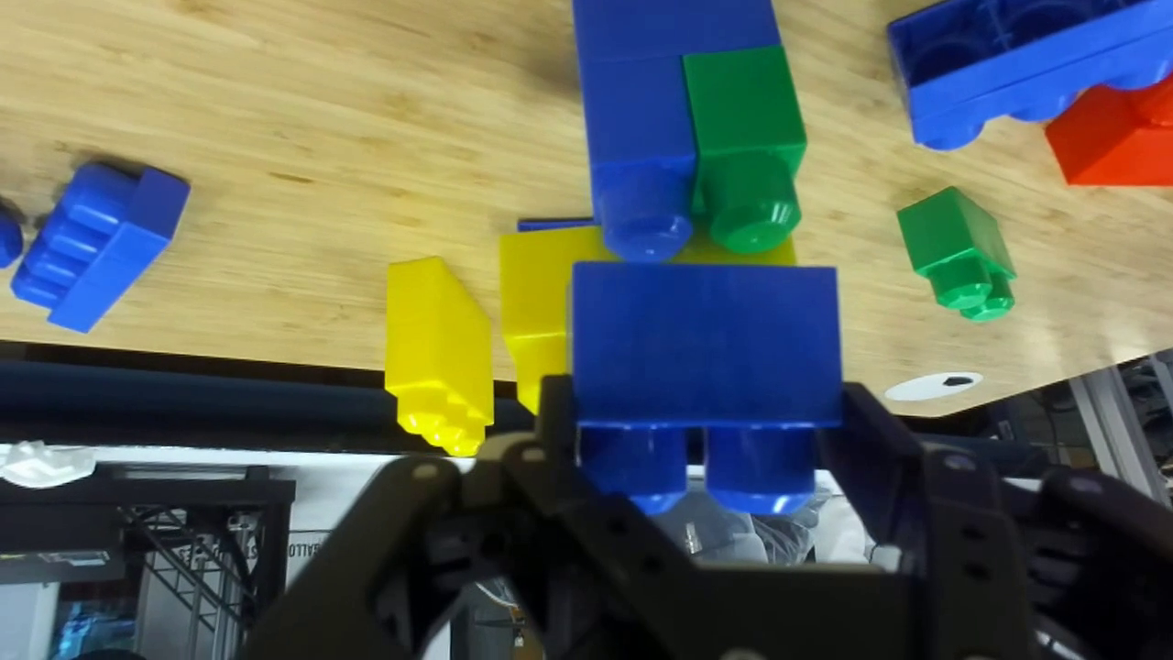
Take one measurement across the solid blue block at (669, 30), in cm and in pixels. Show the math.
True size ~ 6.0 cm
Endpoints: (575, 30), (777, 30)
Apparent size = 777 - 575 = 202 px
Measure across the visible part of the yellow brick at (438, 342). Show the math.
True size ~ 10.7 cm
Endpoints: (438, 258), (438, 445)
Apparent size = 445 - 258 = 187 px
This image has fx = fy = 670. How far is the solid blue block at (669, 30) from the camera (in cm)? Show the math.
Distance = focal length * true size / apparent size = 670 * 6.0 / 202 = 19.9 cm
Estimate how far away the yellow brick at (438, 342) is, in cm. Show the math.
Distance = focal length * true size / apparent size = 670 * 10.7 / 187 = 38.3 cm
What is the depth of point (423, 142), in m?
0.29
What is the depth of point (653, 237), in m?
0.19
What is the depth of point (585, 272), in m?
0.16
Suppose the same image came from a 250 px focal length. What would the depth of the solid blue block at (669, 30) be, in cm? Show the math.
Distance = focal length * true size / apparent size = 250 * 6.0 / 202 = 7.4 cm
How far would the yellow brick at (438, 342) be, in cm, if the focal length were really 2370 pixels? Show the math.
Distance = focal length * true size / apparent size = 2370 * 10.7 / 187 = 135.6 cm
